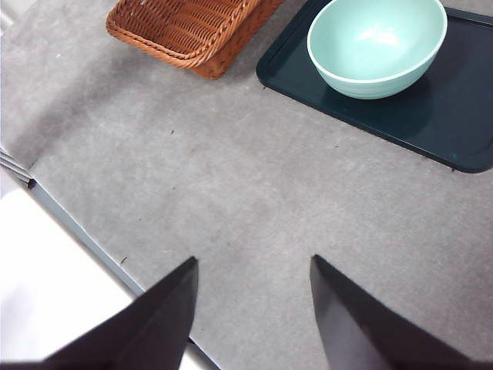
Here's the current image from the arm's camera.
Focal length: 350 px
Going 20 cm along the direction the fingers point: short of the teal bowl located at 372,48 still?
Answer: yes
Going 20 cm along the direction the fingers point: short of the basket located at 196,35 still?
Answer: yes
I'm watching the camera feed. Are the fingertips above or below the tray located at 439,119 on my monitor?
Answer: below
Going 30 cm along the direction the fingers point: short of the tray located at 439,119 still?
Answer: no
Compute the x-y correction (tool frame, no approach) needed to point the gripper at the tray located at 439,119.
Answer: 17.1 cm to the right / 1.2 cm up
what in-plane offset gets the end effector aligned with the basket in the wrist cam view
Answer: 7.6 cm to the left / 8.9 cm up
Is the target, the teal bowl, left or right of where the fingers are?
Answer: right
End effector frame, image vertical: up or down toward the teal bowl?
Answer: up
